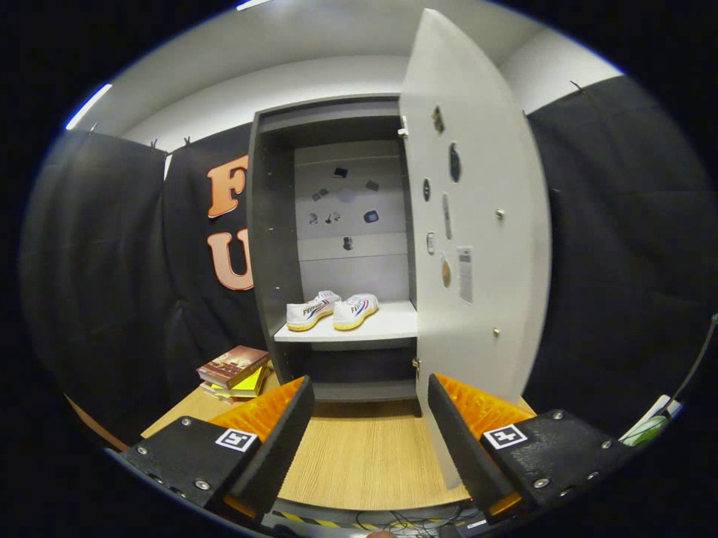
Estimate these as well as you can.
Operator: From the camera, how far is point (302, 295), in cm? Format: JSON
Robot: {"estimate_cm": 75.4}
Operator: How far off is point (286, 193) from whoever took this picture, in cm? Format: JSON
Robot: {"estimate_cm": 65.8}
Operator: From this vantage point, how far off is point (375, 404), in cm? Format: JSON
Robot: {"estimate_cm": 58.9}
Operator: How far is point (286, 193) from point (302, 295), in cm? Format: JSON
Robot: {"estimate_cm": 36.1}
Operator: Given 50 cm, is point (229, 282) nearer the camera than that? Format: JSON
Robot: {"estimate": false}
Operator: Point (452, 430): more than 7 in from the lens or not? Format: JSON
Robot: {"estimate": false}
